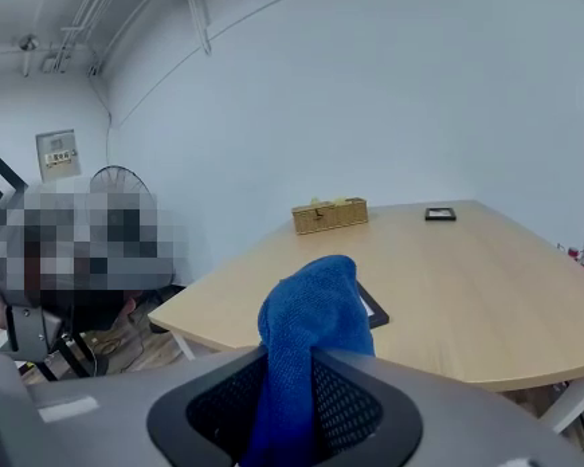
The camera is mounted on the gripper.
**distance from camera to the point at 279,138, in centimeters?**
Close to 136.9 centimeters.

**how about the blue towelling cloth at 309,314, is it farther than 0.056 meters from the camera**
Yes

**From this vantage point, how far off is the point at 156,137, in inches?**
Somewhere near 77.4 inches.

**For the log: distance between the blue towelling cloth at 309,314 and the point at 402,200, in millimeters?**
approx 1248 millimeters

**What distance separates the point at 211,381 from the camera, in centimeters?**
Depth: 6.2 centimeters.

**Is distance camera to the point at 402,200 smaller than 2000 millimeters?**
Yes

